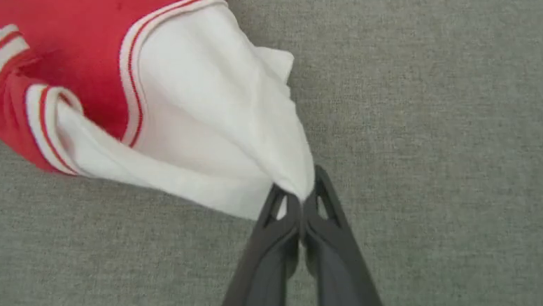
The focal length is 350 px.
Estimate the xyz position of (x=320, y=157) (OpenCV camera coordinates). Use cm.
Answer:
(2.5, 0.2, 17.5)

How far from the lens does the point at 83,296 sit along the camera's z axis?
170 millimetres

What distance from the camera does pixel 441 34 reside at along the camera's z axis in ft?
0.636

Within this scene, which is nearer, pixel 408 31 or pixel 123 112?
pixel 123 112

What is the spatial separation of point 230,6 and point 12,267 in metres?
0.183

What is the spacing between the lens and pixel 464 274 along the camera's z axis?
151 mm

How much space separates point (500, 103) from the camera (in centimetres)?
17.5

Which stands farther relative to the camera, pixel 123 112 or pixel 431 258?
pixel 123 112

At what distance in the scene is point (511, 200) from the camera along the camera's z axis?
0.519 ft

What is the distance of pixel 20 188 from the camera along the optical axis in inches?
7.50

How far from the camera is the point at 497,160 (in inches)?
6.50

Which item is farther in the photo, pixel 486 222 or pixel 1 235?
pixel 1 235

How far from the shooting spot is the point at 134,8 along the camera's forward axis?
0.198m

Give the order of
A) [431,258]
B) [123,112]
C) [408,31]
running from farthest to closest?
1. [408,31]
2. [123,112]
3. [431,258]

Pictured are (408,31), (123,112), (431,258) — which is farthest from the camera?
(408,31)

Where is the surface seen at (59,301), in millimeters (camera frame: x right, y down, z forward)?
(-98, 69, 171)

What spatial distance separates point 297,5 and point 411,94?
91mm

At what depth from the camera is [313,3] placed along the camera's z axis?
8.37 inches

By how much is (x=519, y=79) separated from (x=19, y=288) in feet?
0.913

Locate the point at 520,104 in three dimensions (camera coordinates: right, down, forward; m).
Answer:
(0.135, -0.026, 0.174)

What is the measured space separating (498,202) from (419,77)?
0.250ft

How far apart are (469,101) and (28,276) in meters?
0.239
